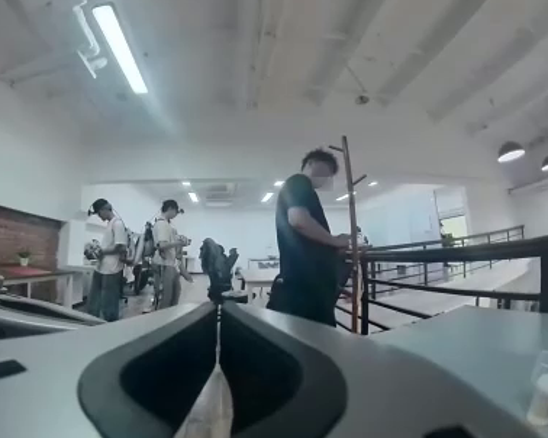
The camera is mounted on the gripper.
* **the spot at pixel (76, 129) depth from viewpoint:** 245 centimetres
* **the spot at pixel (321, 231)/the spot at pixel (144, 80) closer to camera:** the spot at pixel (321, 231)
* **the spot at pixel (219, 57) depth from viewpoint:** 235 centimetres
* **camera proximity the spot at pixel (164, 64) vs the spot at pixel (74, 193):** the spot at pixel (164, 64)
